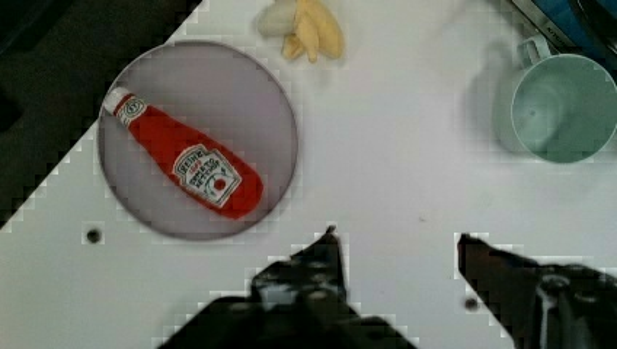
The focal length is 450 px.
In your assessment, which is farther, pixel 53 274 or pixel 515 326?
pixel 53 274

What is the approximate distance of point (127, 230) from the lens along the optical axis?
55.5 centimetres

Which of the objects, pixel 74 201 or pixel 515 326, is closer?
pixel 515 326

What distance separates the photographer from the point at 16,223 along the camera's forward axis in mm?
549

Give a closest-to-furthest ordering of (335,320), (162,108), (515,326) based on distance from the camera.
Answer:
(335,320), (515,326), (162,108)

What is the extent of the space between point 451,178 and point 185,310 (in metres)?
0.373

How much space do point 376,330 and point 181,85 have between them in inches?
20.26

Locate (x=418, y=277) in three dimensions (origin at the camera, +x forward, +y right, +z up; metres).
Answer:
(0.571, 0.131, -0.136)

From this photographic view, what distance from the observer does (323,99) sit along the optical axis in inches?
22.34

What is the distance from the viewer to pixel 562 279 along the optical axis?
0.410 ft

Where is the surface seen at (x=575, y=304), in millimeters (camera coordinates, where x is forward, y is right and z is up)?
(110, 64, -33)

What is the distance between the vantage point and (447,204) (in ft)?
1.881

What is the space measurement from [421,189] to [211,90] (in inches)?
11.43

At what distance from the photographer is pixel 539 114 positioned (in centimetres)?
55.6

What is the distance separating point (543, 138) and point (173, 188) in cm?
45.7

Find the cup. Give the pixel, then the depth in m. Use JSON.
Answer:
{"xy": [559, 109], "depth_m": 0.549}

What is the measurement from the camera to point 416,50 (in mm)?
573

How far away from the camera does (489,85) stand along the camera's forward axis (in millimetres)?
575
